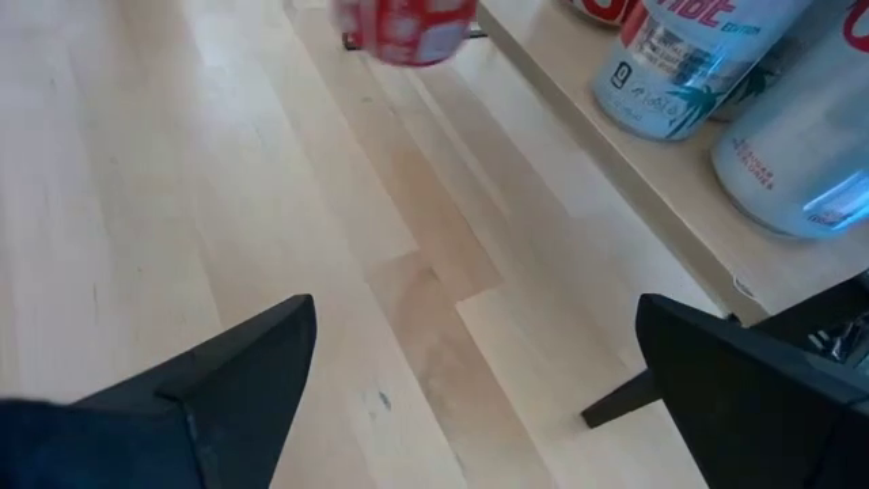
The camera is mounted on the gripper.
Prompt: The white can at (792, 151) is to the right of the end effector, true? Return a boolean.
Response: True

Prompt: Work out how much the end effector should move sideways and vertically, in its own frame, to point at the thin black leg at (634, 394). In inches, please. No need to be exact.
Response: 4 in to the right / 4 in down

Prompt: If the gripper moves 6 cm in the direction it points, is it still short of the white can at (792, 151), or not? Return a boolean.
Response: True

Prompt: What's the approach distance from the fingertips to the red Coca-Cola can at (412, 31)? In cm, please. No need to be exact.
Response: 11 cm

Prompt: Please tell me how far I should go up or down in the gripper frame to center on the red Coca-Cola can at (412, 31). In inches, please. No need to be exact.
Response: 3 in up

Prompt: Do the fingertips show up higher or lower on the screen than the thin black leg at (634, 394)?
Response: Higher

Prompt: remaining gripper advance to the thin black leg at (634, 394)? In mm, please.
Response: 99 mm

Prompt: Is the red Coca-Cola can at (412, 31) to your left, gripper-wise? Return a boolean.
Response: True

